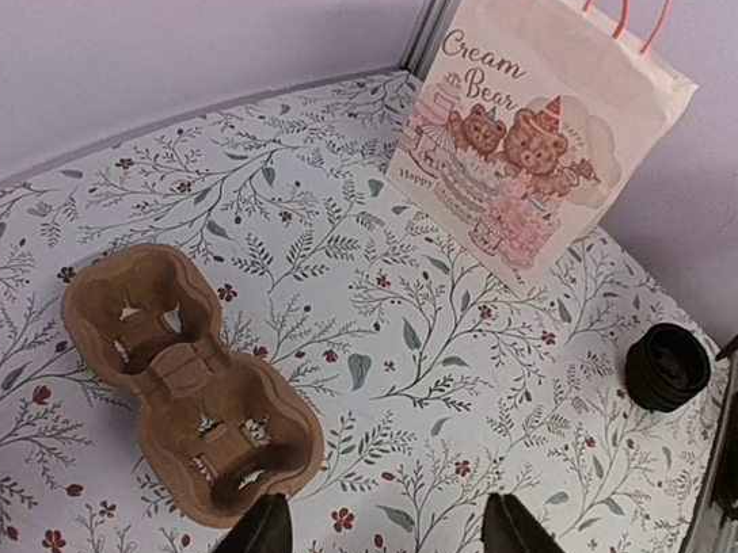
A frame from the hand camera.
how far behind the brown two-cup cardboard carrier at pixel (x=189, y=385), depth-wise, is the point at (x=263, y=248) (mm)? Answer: 139 mm
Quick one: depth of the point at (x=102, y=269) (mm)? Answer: 298 mm
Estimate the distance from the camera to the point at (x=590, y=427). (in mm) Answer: 392 mm
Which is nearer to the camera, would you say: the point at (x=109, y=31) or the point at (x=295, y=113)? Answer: the point at (x=109, y=31)
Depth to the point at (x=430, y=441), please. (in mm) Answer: 343 mm
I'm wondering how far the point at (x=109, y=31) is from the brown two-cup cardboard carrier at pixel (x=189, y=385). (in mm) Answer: 354 mm
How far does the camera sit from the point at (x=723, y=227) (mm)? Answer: 526 mm
